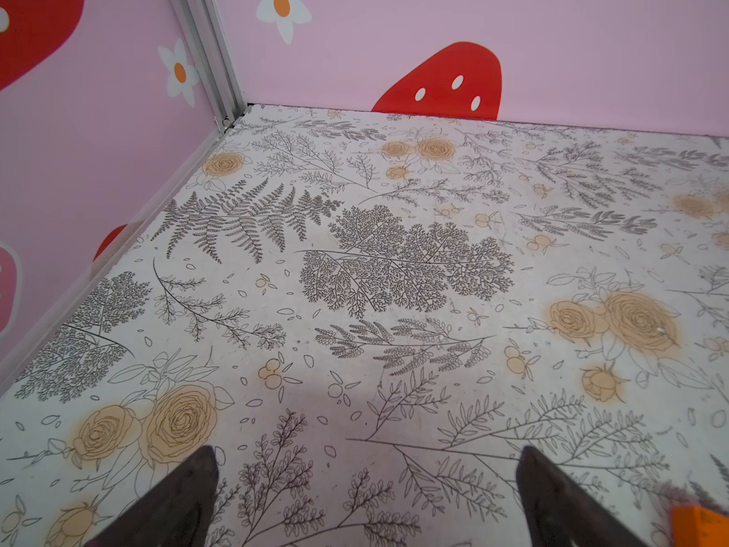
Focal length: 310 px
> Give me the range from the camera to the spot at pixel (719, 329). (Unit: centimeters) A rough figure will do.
17 cm
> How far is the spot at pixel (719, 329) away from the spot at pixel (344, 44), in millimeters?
402 mm
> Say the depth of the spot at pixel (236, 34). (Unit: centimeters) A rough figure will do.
38 cm
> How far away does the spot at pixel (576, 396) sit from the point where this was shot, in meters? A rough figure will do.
0.16 m
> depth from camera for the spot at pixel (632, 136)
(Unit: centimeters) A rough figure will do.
31 cm
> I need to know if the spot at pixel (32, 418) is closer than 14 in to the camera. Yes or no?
Yes
